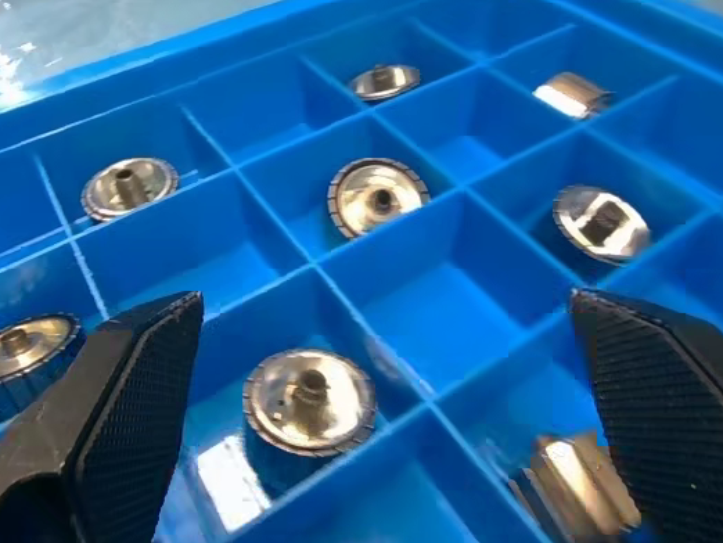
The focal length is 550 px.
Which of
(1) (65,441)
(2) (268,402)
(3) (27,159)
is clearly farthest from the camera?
(3) (27,159)

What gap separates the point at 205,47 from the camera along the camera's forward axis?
0.627 feet

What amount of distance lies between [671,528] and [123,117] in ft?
0.619

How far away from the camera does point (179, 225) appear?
0.569 ft

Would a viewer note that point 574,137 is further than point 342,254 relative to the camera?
Yes

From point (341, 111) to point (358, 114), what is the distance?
17 mm

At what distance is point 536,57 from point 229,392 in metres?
0.177

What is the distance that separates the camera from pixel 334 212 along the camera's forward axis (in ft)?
0.599

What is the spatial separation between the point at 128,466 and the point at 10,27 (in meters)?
0.391

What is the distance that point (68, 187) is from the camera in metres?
0.185

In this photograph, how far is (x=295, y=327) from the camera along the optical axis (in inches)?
6.54

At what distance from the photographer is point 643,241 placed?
178 mm

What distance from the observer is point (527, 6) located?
23.9cm

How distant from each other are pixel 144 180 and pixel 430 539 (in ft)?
0.468

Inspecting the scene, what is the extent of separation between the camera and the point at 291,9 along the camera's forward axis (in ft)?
0.675

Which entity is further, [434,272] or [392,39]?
[392,39]

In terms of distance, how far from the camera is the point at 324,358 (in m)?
0.149

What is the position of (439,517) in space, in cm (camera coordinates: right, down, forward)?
(2.0, 6.2, 14.3)

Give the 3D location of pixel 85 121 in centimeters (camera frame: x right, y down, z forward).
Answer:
(-9.5, -5.2, 17.9)

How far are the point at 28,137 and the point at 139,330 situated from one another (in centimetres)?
13.3

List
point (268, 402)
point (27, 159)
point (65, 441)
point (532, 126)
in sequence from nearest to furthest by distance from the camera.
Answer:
point (65, 441) < point (268, 402) < point (27, 159) < point (532, 126)

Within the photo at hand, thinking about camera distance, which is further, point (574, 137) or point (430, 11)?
point (430, 11)

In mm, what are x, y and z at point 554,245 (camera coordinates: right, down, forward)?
(63, -9, 183)
